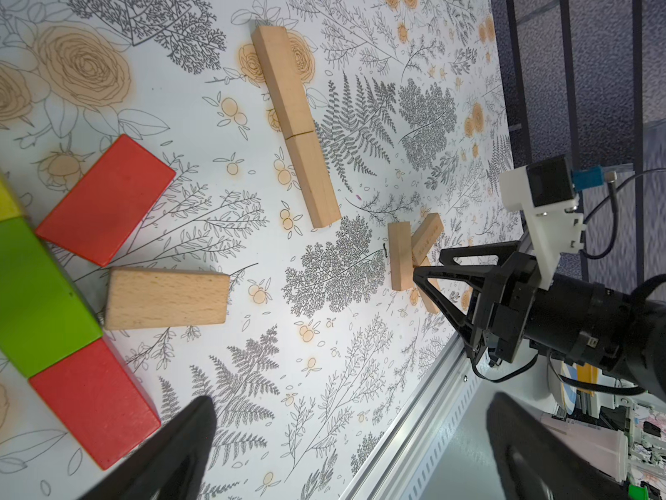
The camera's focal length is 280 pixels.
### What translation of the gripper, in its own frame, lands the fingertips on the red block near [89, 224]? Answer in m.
0.12 m left, 0.04 m up, 0.06 m forward.

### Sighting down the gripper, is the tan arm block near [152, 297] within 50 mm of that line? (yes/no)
No.

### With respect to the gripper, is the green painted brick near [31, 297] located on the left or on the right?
Left.

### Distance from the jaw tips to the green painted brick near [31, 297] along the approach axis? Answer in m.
0.04 m.

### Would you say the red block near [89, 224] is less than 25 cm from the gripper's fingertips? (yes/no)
Yes.

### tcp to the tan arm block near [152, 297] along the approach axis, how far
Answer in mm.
62 mm.

